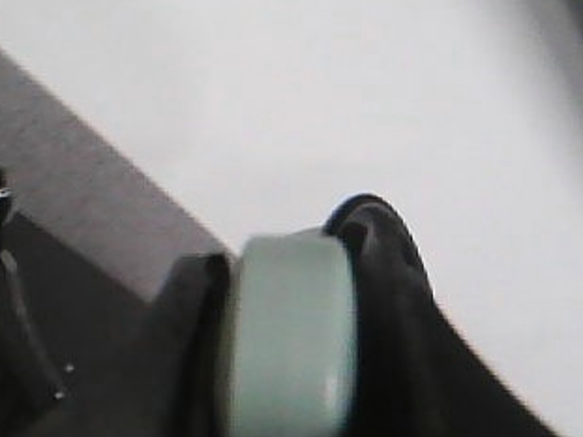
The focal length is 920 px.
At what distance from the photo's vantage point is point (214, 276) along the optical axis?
11.7 cm

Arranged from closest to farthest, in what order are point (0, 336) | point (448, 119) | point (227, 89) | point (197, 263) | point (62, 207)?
1. point (197, 263)
2. point (0, 336)
3. point (62, 207)
4. point (227, 89)
5. point (448, 119)

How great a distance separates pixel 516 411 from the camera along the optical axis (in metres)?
0.087

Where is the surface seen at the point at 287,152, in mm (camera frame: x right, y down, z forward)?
(-2, -42, 593)

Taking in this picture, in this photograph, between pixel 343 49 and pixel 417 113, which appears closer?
pixel 343 49

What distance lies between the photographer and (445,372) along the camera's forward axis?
91 mm

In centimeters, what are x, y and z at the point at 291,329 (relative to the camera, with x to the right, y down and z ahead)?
(0.0, 1.2, 10.2)

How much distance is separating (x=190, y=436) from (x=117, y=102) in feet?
1.547

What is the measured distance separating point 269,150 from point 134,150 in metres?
0.085

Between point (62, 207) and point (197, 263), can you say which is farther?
point (62, 207)

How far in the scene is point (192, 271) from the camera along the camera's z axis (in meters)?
0.118

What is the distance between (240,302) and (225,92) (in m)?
0.450

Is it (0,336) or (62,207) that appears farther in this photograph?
(62,207)

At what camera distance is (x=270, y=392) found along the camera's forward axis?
0.320 feet

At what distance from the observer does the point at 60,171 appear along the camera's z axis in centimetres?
51.4

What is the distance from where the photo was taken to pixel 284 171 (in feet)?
1.992

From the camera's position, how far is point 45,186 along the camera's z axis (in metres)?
0.496

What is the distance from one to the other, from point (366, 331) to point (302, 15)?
411 millimetres

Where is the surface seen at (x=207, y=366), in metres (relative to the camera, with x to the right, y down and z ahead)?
(-0.009, 0.016, 0.102)

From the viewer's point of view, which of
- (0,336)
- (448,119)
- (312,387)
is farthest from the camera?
(448,119)

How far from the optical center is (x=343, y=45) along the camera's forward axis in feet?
1.718

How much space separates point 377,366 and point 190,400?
0.077 feet

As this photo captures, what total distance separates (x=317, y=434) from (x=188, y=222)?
0.537 m
